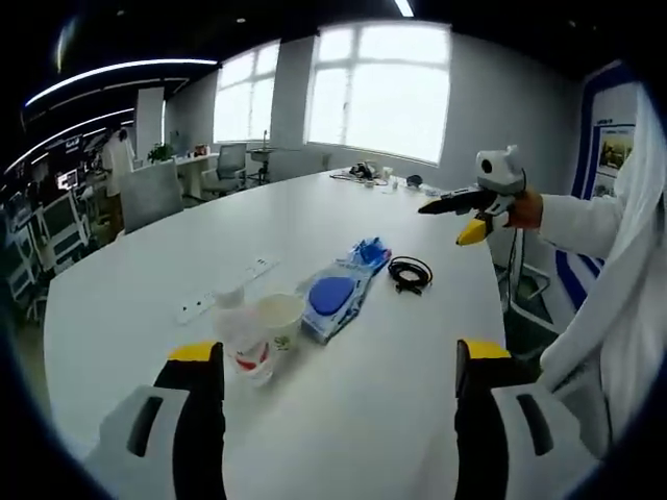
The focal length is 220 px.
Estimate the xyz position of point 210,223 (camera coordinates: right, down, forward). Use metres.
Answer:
(-0.471, -0.087, 0.692)

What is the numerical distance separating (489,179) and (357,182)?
3.960 ft

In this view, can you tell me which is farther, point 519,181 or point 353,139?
point 353,139

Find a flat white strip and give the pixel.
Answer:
[225, 285]

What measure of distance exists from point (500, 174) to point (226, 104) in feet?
14.749

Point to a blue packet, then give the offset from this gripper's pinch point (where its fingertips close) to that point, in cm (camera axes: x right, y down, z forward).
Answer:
[335, 297], offset (-0.7, 4.7, 29.8)

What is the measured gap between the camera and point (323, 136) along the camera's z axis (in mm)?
2540

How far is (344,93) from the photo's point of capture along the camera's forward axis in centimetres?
217.6

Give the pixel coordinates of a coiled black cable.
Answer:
(410,273)

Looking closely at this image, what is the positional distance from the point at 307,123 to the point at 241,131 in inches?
59.35

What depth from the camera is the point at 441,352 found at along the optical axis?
1.094ft

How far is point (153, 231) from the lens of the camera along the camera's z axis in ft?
1.963

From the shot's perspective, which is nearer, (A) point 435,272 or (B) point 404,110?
(A) point 435,272

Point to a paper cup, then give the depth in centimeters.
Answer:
(280,318), 30.2 centimeters

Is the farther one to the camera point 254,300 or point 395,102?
point 395,102

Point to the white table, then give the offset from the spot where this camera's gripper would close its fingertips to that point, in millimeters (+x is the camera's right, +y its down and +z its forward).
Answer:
(188,240), offset (-480, -74, 453)

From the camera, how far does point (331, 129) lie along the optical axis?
2.452 m

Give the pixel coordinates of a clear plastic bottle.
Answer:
(243, 335)

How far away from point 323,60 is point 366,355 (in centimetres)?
312.2

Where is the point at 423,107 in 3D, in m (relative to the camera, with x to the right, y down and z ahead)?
(0.884, -1.480, 1.862)

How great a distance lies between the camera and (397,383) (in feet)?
0.920

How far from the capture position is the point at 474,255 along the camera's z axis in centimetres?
67.7

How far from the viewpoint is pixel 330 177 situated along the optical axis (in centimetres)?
150.2
